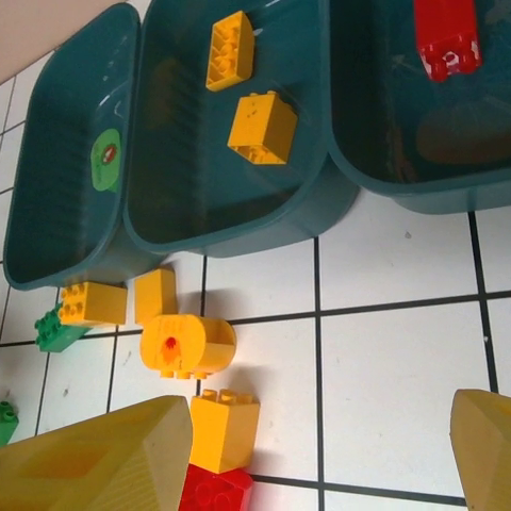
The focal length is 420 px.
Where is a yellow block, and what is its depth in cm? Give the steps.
Pixel: (226, 417)
Edges: (223, 472), (225, 390)
Size in pixels = sqrt((225 - 223)^2 + (472 - 390)^2) = 82 px
Real size: about 4.7 cm
Depth = focal length * real size / size in pixels = 420 * 4.7 / 82 = 24.1 cm
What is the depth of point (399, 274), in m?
0.249
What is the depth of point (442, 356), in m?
0.226
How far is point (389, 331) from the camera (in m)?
0.244
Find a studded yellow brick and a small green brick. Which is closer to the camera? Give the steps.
Studded yellow brick: at (91, 303), depth: about 33.8 cm
Small green brick: at (55, 335), depth: about 37.5 cm
Depths: 33.8 < 37.5
Closer to the camera: studded yellow brick
